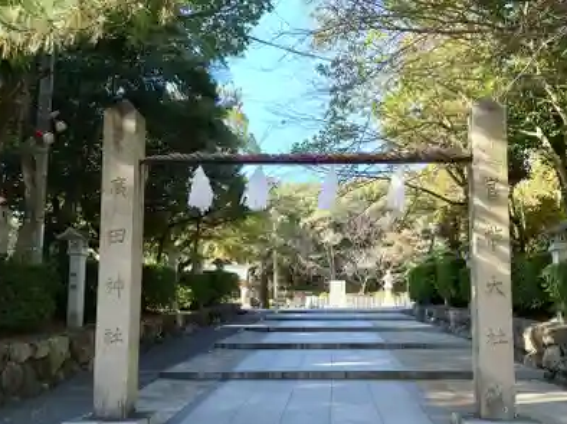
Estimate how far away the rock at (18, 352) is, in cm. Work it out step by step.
Endpoints: (8, 352), (32, 352)
Physical span ≈ 29.2 cm
Span in pixels = 32 − 8 = 24 px
Focal length ≈ 600 px
Depth = focal length × physical span / span in pixels = 600 × 29.2 / 24 = 730.0 cm
